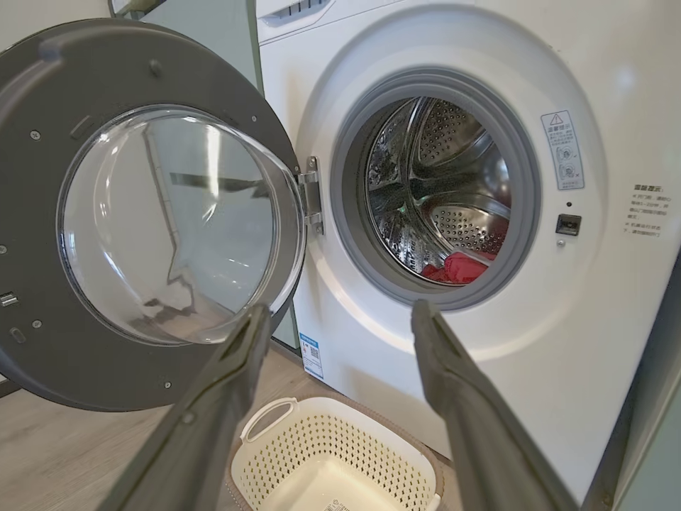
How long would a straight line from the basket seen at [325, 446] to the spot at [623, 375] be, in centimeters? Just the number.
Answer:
50.1
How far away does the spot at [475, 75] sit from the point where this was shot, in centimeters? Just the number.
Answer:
39.9
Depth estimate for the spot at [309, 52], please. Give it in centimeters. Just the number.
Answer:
52.6
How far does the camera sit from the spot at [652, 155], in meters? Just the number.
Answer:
0.307
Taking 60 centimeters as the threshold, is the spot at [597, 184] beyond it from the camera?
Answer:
no
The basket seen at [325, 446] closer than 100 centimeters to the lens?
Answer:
yes
